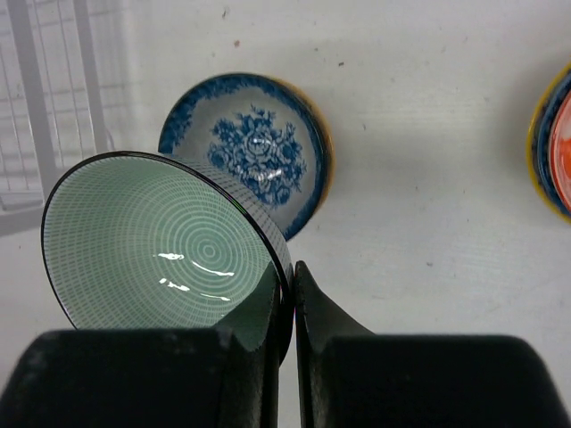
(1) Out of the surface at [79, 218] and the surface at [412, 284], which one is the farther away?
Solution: surface at [412, 284]
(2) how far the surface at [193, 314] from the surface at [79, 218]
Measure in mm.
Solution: 67
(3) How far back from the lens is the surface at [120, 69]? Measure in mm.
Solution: 341
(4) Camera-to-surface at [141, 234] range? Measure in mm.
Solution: 165
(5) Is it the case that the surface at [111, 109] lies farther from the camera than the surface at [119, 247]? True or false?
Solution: True.
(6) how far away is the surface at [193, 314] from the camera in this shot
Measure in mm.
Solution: 170
